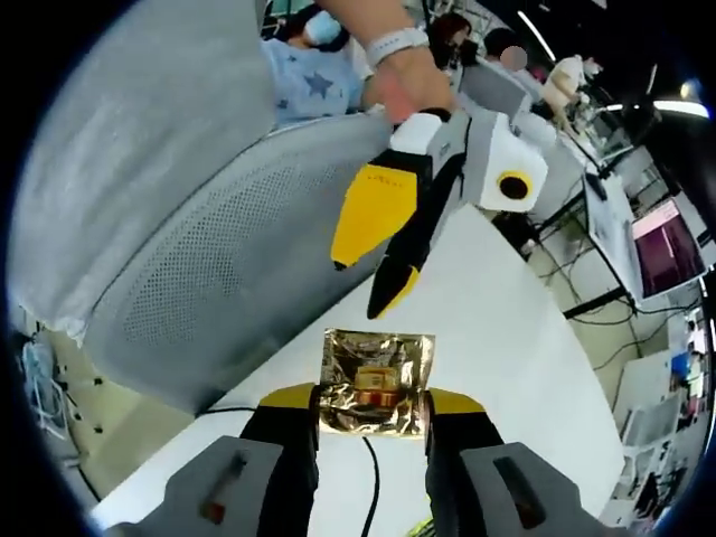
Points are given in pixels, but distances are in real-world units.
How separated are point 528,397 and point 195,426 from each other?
1.535 ft

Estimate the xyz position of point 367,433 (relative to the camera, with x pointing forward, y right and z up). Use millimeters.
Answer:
(113, -3, -86)

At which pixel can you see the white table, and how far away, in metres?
(503,324), 0.320 metres

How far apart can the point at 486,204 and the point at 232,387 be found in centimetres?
32.0

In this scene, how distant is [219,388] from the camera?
0.21 m

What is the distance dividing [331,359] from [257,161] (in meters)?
0.16

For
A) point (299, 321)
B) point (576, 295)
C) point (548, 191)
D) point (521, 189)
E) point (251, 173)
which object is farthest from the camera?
point (576, 295)

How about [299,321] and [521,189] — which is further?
[299,321]

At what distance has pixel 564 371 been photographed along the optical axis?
318mm

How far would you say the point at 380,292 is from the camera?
0.15 meters

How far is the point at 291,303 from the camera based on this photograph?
0.868 ft

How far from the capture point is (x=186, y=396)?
0.554 ft

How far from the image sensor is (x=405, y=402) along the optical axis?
0.385 ft

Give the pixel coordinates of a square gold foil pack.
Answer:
[374, 380]

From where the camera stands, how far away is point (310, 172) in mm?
199

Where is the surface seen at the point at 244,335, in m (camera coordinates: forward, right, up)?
(0.234, -0.145, -0.062)

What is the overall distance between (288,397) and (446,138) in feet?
0.50

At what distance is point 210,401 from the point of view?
0.652 feet

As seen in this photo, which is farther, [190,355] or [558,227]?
[558,227]
